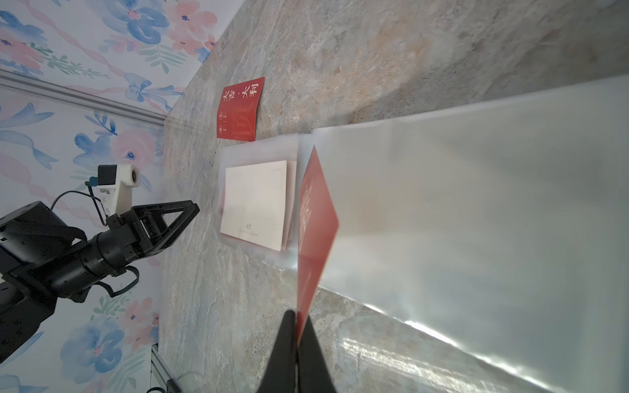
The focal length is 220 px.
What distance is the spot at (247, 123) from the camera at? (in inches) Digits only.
14.2
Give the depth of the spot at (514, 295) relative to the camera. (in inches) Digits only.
5.0
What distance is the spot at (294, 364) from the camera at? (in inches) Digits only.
2.6
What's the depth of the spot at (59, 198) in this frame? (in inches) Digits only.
23.9
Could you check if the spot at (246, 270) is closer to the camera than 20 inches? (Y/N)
Y
